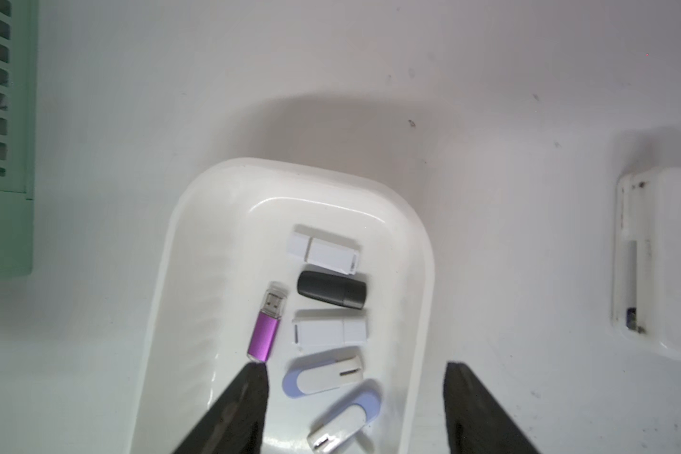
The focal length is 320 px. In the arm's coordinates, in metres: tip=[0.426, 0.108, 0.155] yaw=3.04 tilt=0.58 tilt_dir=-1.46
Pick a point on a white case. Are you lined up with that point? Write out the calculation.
White case: pixel (675, 261)
Where the gripper would land: (374, 293)
Gap right in the picture ≈ 0.173 m
Gap up in the picture ≈ 0.028 m
Picture right, in the arm's axes = (cos(yaw), sin(yaw)) = (cos(3.04), sin(3.04)) = (-0.995, 0.101)
Picture up, in the arm's axes = (-sin(yaw), cos(yaw)) = (-0.101, -0.995)
Move = gap right · picture right + gap up · picture up = 0.173 · (-0.995, 0.101) + 0.028 · (-0.101, -0.995) = (-0.175, -0.010) m
Target = tip + move = (0.426, 0.108) + (-0.175, -0.010) = (0.251, 0.098) m
Distance to move = √((-0.175)² + (-0.010)²) = 0.175 m
Lined up (within 0.02 m)? 0.175 ≥ 0.02, so no
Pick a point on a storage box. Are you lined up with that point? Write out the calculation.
Storage box: pixel (186, 261)
Where the gripper would land: (374, 293)
Gap right in the picture ≈ -0.122 m
Gap up in the picture ≈ 0.023 m
Picture right, in the arm's axes = (cos(yaw), sin(yaw)) = (cos(3.04), sin(3.04)) = (-0.995, 0.101)
Picture up, in the arm's axes = (-sin(yaw), cos(yaw)) = (-0.101, -0.995)
Move = gap right · picture right + gap up · picture up = -0.122 · (-0.995, 0.101) + 0.023 · (-0.101, -0.995) = (0.119, -0.035) m
Target = tip + move = (0.426, 0.108) + (0.119, -0.035) = (0.545, 0.073) m
Distance to move = √(0.119² + (-0.035)²) = 0.124 m
Lined up (within 0.02 m)? 0.124 ≥ 0.02, so no
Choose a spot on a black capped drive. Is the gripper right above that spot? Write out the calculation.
Black capped drive: pixel (333, 293)
Where the gripper would land: (374, 293)
Gap right in the picture ≈ -0.029 m
Gap up in the picture ≈ 0.000 m
Picture right, in the arm's axes = (cos(yaw), sin(yaw)) = (cos(3.04), sin(3.04)) = (-0.995, 0.101)
Picture up, in the arm's axes = (-sin(yaw), cos(yaw)) = (-0.101, -0.995)
Move = gap right · picture right + gap up · picture up = -0.029 · (-0.995, 0.101) + 0.000 · (-0.101, -0.995) = (0.029, -0.003) m
Target = tip + move = (0.426, 0.108) + (0.029, -0.003) = (0.455, 0.105) m
Distance to move = √(0.029² + (-0.003)²) = 0.029 m
Lined up (within 0.02 m)? 0.029 ≥ 0.02, so no
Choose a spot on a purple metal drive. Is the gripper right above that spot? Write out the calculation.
Purple metal drive: pixel (266, 332)
Where the gripper would land: (374, 293)
Gap right in the picture ≈ -0.081 m
Gap up in the picture ≈ -0.028 m
Picture right, in the arm's axes = (cos(yaw), sin(yaw)) = (cos(3.04), sin(3.04)) = (-0.995, 0.101)
Picture up, in the arm's axes = (-sin(yaw), cos(yaw)) = (-0.101, -0.995)
Move = gap right · picture right + gap up · picture up = -0.081 · (-0.995, 0.101) + (-0.028) · (-0.101, -0.995) = (0.083, 0.020) m
Target = tip + move = (0.426, 0.108) + (0.083, 0.020) = (0.509, 0.128) m
Distance to move = √(0.083² + 0.020²) = 0.085 m
Lined up (within 0.02 m)? 0.085 ≥ 0.02, so no
